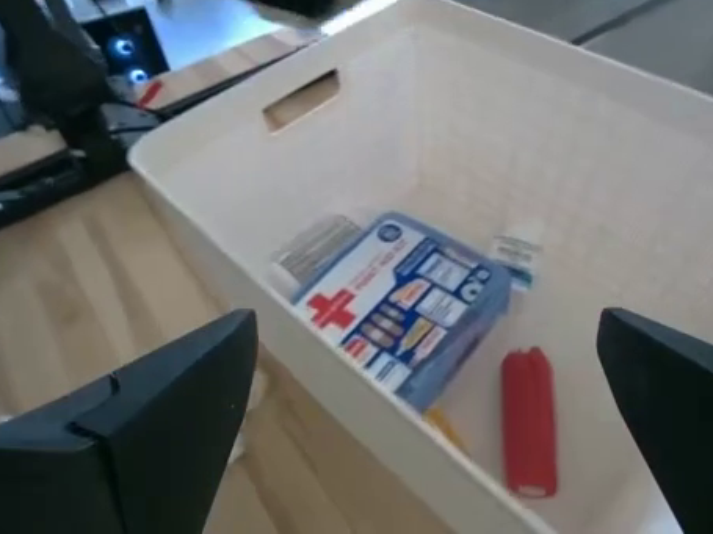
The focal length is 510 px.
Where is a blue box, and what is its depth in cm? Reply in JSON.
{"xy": [405, 301], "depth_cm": 39.7}
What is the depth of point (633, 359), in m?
0.095
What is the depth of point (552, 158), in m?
0.447
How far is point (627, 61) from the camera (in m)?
2.419
